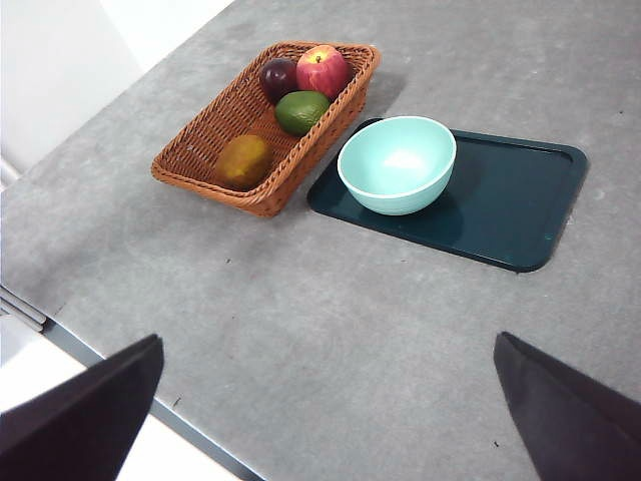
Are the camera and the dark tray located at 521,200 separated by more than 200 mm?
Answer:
Yes
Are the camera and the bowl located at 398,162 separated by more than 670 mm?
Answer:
No
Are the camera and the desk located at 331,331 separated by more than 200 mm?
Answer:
Yes
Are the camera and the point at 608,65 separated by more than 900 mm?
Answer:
No
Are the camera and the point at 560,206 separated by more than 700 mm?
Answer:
No
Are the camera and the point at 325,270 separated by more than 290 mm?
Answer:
Yes
